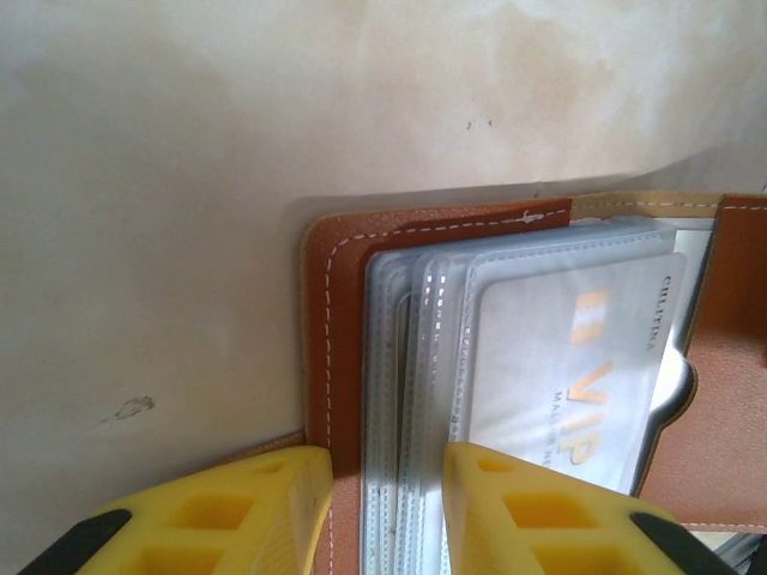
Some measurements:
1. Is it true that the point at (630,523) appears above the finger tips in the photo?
no
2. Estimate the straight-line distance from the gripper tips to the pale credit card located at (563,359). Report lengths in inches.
1.7 inches
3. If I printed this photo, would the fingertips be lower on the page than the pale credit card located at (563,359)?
yes
